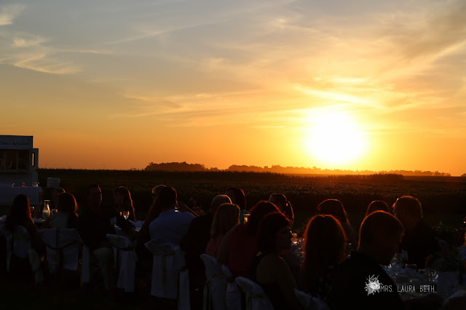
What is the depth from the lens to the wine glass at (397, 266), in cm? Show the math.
Opposite edges: (400, 253), (394, 275)
Real size parallel to the image plane ≈ 20.7 cm
Apparent size = √((400 − 394)² + (275 − 253)²) = 23 px
Focal length ≈ 500 px
Distance from the camera = focal length × real size / apparent size = 500 × 20.7 / 23 = 450.0 cm
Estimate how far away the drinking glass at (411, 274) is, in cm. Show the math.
Opposite edges: (410, 263), (410, 282)
Real size parallel to the image plane ≈ 15.6 cm
Apparent size = 282 − 263 = 19 px
Distance from the camera = focal length × real size / apparent size = 500 × 15.6 / 19 = 410.5 cm
